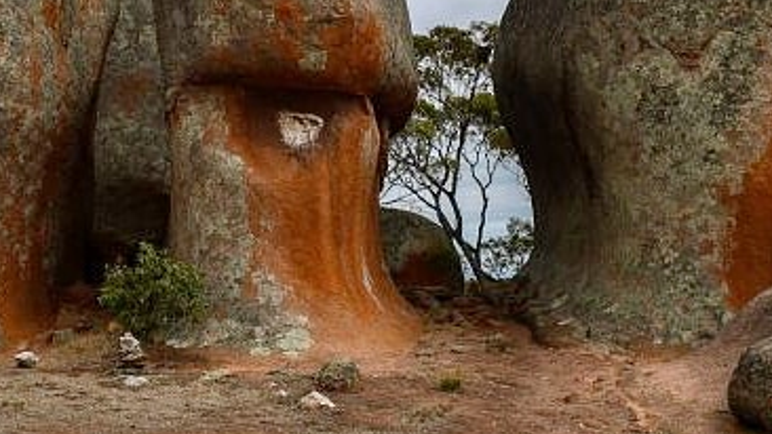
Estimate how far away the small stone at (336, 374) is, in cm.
981.2
